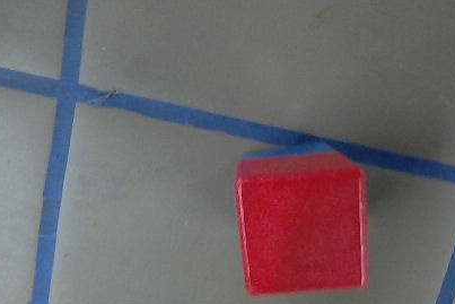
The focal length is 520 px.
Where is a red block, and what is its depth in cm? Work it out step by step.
Location: (302, 228)
Opposite edges: (237, 223), (366, 214)
Size in pixels = √((366 − 237)² + (223 − 214)²) = 129 px
Physical size ≈ 5.0 cm
Depth = focal length × physical size / size in pixels = 520 × 5.0 / 129 = 20.2 cm
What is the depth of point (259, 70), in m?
0.279
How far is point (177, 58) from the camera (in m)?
0.278
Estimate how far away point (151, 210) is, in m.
0.300
